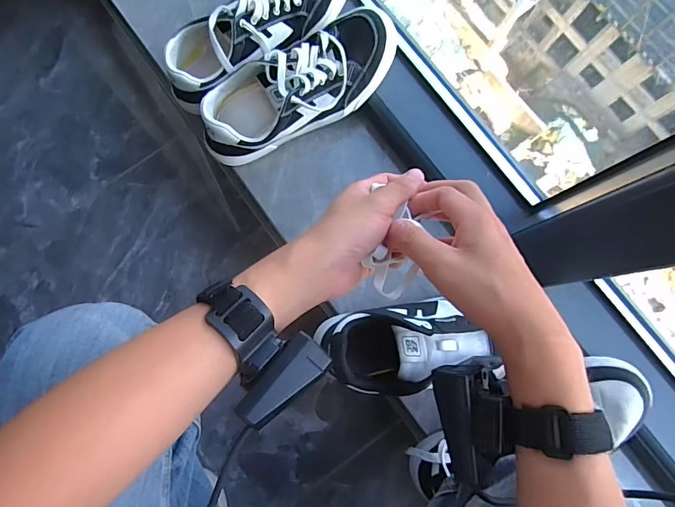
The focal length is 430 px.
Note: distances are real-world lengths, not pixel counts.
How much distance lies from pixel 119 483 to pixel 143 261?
0.524m

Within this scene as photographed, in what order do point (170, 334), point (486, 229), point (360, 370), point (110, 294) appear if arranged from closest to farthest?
1. point (170, 334)
2. point (486, 229)
3. point (360, 370)
4. point (110, 294)

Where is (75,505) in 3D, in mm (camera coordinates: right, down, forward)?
(-137, 131, 212)

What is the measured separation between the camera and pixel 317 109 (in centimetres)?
55.0

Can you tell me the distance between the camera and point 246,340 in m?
0.272

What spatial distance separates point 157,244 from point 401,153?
420 millimetres

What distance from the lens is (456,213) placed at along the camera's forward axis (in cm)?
31.7

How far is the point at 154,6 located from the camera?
0.643m

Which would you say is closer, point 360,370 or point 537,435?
point 537,435

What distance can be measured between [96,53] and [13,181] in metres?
0.340

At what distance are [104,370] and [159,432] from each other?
0.049m

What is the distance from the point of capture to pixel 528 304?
0.903 feet

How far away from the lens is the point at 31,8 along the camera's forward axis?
765 mm

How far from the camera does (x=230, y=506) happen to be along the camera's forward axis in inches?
25.55

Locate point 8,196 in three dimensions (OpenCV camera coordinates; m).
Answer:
(-0.574, -0.101, 0.703)

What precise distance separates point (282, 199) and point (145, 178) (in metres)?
0.294

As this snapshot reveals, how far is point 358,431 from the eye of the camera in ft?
2.224

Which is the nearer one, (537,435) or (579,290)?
(537,435)

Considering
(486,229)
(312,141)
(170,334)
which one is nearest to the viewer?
(170,334)

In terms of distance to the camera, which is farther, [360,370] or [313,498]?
[313,498]

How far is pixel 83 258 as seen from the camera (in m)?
0.695

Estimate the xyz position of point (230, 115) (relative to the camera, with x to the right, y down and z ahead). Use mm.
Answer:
(-144, -183, 564)

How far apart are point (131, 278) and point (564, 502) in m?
0.658
